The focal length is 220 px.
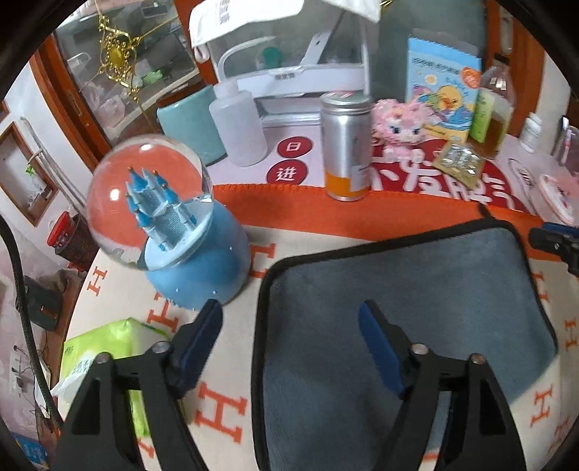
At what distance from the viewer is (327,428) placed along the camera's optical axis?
0.119 m

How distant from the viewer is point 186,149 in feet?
0.413

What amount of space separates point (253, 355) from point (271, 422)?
0.187 ft

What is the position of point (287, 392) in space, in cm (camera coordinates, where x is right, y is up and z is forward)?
(0.0, -10.5, 13.5)

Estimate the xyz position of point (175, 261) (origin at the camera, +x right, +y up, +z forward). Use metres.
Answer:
(-0.080, -0.011, 0.145)

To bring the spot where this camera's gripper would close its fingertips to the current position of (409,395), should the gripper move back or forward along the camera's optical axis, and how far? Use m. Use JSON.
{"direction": "back", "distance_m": 0.079}

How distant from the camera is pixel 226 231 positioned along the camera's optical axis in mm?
170

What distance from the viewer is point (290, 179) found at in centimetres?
28.1

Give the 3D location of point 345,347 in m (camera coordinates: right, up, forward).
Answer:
(0.043, -0.076, 0.151)

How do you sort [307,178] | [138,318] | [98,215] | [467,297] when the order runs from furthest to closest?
[307,178], [138,318], [467,297], [98,215]

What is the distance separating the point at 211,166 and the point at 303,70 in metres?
0.213

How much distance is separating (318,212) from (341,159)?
0.064 meters

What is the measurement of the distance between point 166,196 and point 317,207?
161 mm

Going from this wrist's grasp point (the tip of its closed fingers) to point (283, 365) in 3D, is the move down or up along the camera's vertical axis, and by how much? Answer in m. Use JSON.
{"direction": "down", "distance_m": 0.054}

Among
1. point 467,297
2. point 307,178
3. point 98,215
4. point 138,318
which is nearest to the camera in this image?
point 98,215

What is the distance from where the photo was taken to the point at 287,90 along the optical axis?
0.285 m

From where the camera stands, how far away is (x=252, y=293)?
0.661 ft

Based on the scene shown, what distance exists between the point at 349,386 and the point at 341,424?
0.032m

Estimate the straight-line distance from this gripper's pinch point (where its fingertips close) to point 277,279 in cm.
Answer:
5.9

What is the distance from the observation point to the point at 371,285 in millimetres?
175

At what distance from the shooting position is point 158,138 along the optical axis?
0.119 m

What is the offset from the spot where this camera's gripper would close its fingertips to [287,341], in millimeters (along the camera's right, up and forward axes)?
(0, -39, 30)

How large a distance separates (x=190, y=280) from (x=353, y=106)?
0.644 ft

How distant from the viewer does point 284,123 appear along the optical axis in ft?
1.198

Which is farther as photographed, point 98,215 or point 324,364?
point 324,364

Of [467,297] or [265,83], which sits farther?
[265,83]

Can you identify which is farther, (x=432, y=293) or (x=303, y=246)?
(x=303, y=246)
